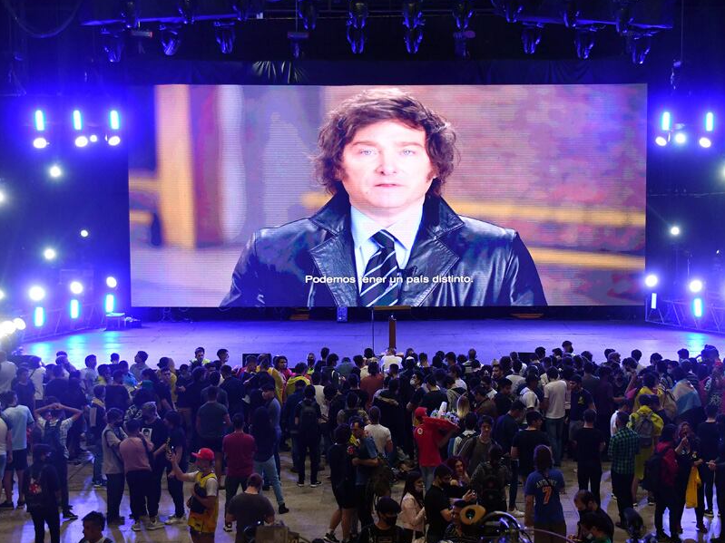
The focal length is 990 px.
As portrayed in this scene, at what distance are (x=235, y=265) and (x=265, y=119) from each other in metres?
3.28

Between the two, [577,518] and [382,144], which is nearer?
[577,518]

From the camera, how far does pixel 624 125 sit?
70.6 ft

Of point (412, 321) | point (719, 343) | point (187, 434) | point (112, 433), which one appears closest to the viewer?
point (112, 433)

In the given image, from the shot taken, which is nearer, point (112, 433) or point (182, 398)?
point (112, 433)

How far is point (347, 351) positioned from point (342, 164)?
15.6 feet

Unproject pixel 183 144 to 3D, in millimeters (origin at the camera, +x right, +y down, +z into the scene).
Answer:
(-3924, -2791, 21993)

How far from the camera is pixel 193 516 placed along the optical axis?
8.00m

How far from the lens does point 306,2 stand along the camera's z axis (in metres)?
17.0

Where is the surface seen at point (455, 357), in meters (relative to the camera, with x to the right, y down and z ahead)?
(1.31, 1.22, 13.87)

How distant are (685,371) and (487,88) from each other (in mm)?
10999

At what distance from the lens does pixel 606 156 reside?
21.6 metres

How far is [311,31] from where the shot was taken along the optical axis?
77.5ft

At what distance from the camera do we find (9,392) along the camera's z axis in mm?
11022

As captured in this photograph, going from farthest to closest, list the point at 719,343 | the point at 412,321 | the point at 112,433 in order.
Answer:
the point at 412,321 > the point at 719,343 > the point at 112,433

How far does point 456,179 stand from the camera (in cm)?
2152

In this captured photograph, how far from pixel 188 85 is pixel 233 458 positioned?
1404 cm

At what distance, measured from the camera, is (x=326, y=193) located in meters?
21.7

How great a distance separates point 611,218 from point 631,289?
1.69 metres

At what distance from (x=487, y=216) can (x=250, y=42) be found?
23.3ft

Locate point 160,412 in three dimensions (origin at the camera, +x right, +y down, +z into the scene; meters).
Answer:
(-2.42, 1.70, 11.91)

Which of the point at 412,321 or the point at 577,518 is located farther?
the point at 412,321

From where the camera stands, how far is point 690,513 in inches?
403
